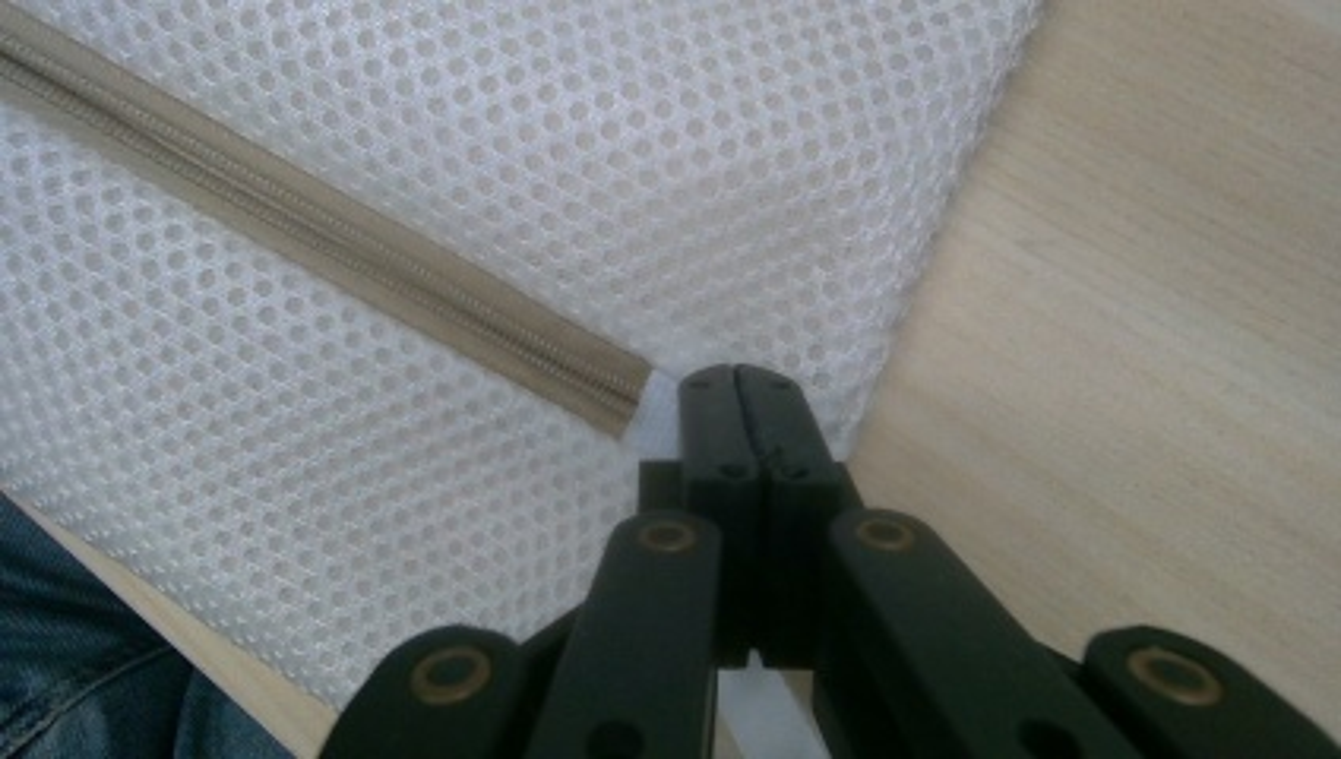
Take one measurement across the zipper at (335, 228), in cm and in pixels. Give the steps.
Physical size: about 1.6 cm
Edges: (310, 275), (353, 197)
Size in pixels = sqrt((353 - 310)^2 + (275 - 197)^2) = 89 px
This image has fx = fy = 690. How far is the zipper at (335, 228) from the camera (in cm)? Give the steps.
Distance from the camera = focal length * physical size / size in pixels = 690 * 1.6 / 89 = 12.4 cm
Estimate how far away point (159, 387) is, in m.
0.122
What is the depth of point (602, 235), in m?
0.113
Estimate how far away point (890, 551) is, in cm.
6.5
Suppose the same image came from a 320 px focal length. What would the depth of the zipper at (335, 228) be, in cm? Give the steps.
Distance from the camera = focal length * physical size / size in pixels = 320 * 1.6 / 89 = 5.8 cm
